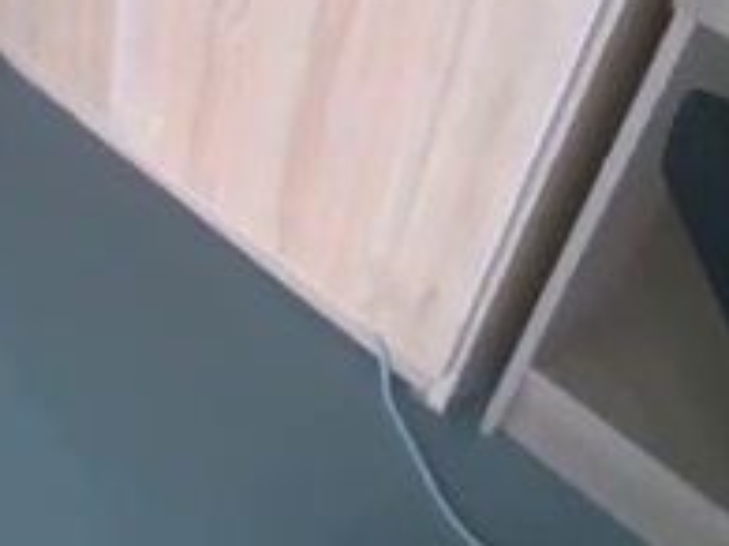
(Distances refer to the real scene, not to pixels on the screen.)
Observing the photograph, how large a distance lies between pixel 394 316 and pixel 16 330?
1.014ft

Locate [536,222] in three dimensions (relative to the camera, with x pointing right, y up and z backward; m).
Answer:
(0.109, 0.035, -0.877)

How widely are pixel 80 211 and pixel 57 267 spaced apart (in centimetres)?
6.4

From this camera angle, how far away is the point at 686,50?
756 millimetres

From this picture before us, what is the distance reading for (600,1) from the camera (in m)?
0.740

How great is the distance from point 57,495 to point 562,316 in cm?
39.9

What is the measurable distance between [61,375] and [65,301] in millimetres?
72

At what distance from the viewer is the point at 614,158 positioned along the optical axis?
2.705ft

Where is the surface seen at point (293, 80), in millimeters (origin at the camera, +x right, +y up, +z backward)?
(-54, 140, -912)

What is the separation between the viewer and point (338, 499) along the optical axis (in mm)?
991

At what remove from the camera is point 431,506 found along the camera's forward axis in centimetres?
100.7

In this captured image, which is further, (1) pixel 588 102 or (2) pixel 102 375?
(2) pixel 102 375

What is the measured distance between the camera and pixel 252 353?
3.430ft

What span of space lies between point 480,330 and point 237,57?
27.0 centimetres

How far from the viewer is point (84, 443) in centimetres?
96.8

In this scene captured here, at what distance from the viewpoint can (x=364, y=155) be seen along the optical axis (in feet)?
3.002

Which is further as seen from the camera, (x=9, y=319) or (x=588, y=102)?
(x=9, y=319)

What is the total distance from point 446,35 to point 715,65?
0.512 ft

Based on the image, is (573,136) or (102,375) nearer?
(573,136)

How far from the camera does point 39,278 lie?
104.2 centimetres

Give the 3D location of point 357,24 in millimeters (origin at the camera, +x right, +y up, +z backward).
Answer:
(-7, 167, -848)
